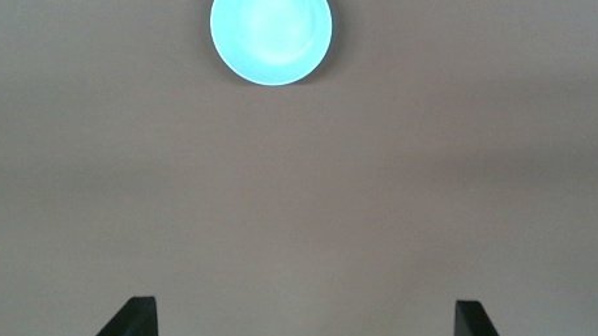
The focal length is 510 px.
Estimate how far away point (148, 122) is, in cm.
57.2
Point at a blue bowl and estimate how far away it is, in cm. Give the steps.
Location: (269, 13)
Endpoints: (210, 24), (330, 24)
Span in the image = 330 − 210 = 120 px
Physical span ≈ 12.2 cm
Depth = focal length × physical span ÷ span in the image = 510 × 12.2 ÷ 120 = 51.9 cm
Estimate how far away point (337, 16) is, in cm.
54.1
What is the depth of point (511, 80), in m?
0.566
